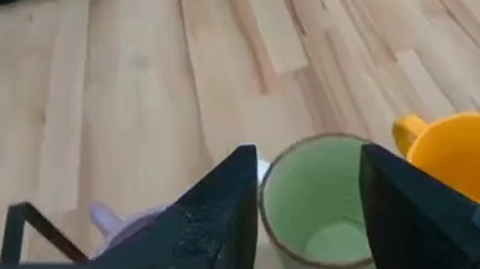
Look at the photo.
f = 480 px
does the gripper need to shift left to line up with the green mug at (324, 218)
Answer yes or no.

no

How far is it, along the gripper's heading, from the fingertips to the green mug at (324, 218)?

8.3 inches

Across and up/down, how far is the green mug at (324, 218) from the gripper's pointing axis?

right by 1.3 inches, down by 6.8 inches

